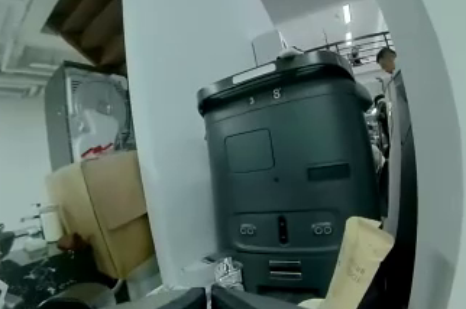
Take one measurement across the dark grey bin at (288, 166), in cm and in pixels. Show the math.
Actual size ≈ 50.7 cm
Edge pixels: (211, 188), (373, 165)
Size in pixels = √((373 - 211)² + (188 - 165)²) = 164 px
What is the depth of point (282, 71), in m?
0.519
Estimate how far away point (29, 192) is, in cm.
244.6
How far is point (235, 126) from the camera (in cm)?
66.7
